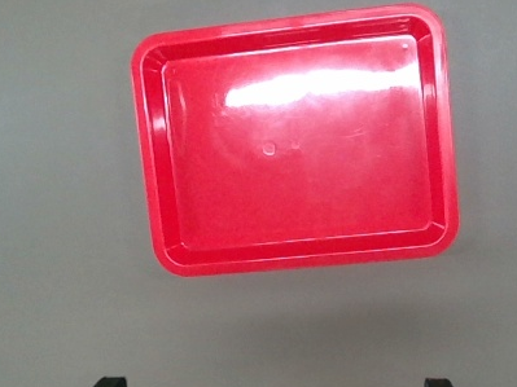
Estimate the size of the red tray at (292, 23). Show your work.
True span: about 33.2 cm
Edge pixels: (141, 158), (452, 127)
Span in pixels = sqrt((452 - 141)^2 + (158 - 127)^2) = 313 px
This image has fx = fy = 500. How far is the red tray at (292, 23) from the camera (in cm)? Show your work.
Distance = focal length * true span / span in pixels = 500 * 33.2 / 313 = 53.0 cm
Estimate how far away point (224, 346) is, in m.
0.588
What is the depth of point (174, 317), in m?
0.589
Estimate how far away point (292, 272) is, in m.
0.573
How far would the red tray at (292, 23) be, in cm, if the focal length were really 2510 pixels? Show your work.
Distance = focal length * true span / span in pixels = 2510 * 33.2 / 313 = 266.2 cm
